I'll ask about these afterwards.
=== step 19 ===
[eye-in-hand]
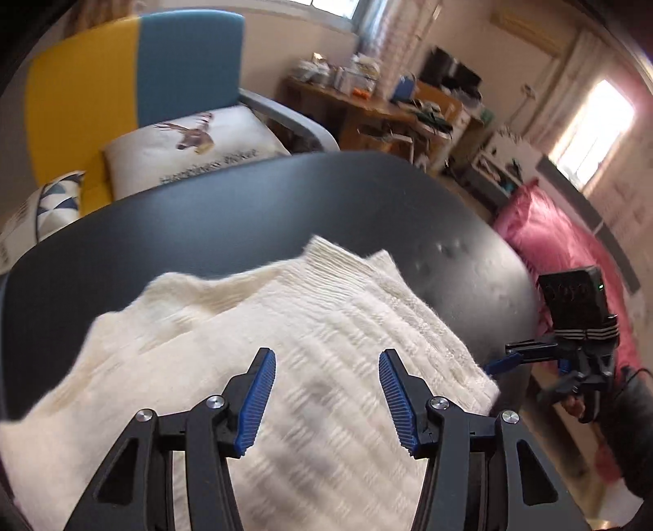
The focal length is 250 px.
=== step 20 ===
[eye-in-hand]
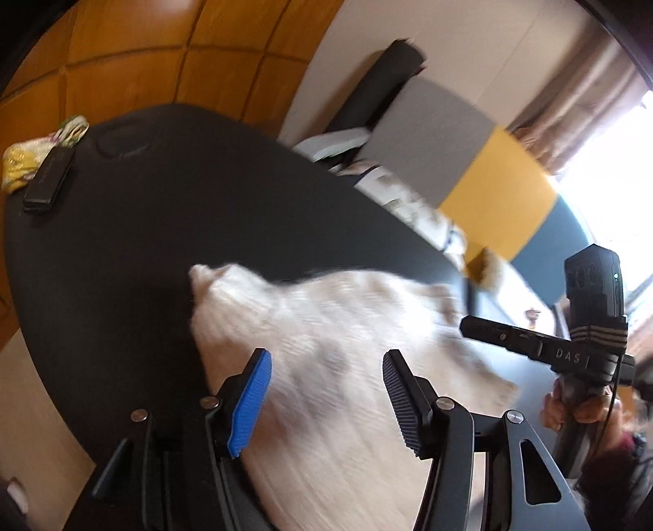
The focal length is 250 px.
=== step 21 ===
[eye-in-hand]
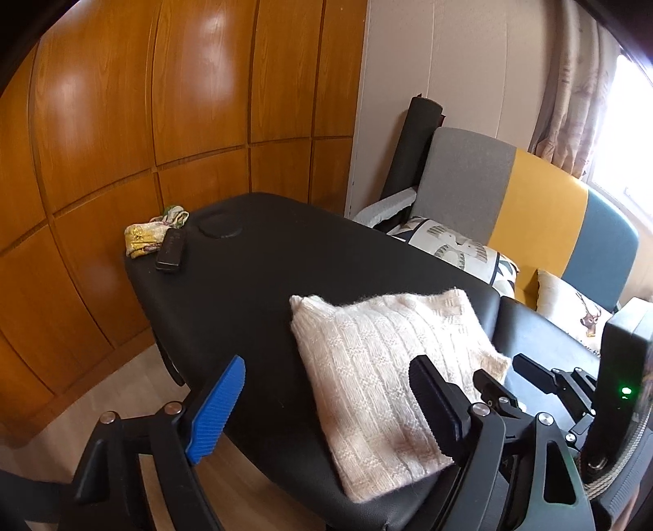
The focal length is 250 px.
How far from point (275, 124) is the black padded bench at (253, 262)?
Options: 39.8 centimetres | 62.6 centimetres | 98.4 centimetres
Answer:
62.6 centimetres
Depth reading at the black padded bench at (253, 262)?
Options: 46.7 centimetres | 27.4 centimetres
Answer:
46.7 centimetres
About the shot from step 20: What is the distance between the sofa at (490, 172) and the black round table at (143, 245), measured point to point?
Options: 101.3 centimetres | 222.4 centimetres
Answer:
101.3 centimetres
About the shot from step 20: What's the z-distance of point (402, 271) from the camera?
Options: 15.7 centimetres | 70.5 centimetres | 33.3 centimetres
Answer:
33.3 centimetres
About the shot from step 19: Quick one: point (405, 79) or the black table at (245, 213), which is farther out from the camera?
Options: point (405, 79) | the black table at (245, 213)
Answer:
point (405, 79)
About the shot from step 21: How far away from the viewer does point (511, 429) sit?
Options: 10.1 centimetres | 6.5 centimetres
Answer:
6.5 centimetres
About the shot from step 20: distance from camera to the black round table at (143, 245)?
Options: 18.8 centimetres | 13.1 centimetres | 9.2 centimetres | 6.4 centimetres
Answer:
18.8 centimetres
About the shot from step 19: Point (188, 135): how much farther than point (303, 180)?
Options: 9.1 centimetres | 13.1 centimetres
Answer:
13.1 centimetres
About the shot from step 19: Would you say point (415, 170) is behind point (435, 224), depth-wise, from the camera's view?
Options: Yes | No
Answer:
Yes
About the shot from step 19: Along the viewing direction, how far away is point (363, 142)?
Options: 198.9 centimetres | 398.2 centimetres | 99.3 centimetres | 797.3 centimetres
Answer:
99.3 centimetres
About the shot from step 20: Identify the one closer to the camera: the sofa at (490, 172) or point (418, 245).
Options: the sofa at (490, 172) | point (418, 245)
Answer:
point (418, 245)
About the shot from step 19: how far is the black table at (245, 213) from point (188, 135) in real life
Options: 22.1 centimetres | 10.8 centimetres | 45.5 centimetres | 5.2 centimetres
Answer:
45.5 centimetres
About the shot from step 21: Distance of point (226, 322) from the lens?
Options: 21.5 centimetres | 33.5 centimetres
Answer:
33.5 centimetres
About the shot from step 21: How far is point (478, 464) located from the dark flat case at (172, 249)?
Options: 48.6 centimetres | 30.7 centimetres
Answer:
48.6 centimetres
